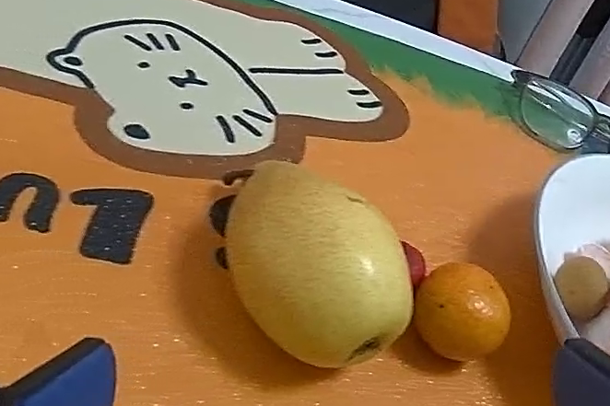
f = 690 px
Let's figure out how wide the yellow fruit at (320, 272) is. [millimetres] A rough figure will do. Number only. 76
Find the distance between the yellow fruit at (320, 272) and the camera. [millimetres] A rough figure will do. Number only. 217
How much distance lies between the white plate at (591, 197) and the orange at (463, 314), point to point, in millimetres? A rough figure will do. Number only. 135
